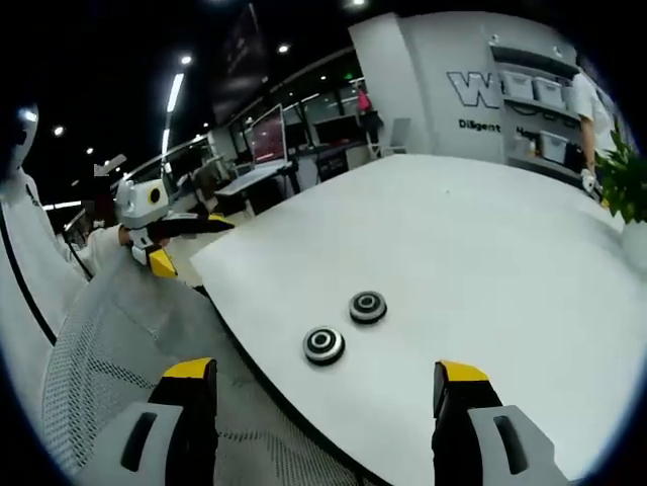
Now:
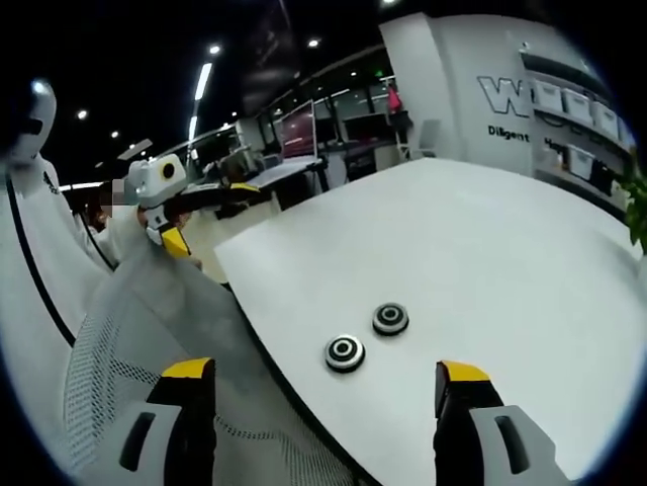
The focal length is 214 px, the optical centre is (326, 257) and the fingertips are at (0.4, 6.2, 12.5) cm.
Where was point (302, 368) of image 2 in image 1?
[281, 362]
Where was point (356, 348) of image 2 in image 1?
[334, 339]
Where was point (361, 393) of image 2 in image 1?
[343, 384]
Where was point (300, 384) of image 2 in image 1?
[280, 379]
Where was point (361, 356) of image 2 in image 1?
[340, 347]
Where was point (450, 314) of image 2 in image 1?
[429, 299]
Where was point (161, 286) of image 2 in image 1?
[136, 291]
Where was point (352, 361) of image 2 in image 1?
[331, 353]
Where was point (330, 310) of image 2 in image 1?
[305, 303]
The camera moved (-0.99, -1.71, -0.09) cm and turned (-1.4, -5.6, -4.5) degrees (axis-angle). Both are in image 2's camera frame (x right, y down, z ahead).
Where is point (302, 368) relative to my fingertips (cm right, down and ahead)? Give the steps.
Match in image 1: (281, 362)
Lens distortion: small
Without the rotation = (281, 362) rotated by (1.4, 5.6, 4.5) degrees = (295, 351)
Disparity in y = 351 - 368 = -17 px
Pixels from centre = 351 - 257 = 94 px
Depth = (focal length × move down - pixels from centre × move ahead) / disparity = (214 × (-1.71) - 94 × (-0.09)) / (-17) = (-365.94 - (-8.46)) / (-17) = -357.48 / (-17) = 21.0 cm
Right of the camera ≈ -2.6 cm
Down from the camera ≈ 12.0 cm
Offset = (right, down, depth) - fingertips = (-2.6, 12.0, 21.0) - (0.4, 6.2, 12.5) = (-3.0, 5.8, 8.5) cm
Between the fingers? no
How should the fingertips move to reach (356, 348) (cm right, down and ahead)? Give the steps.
Match in image 1: (334, 339)
Lens distortion: too large to triangulate
Estimated depth ≈ 20.9 cm
Right of the camera ≈ 3.2 cm
Down from the camera ≈ 9.6 cm
Offset = (right, down, depth) - fingertips = (3.2, 9.6, 20.9) - (0.4, 6.2, 12.5) = (2.8, 3.4, 8.4) cm
Between the fingers? no
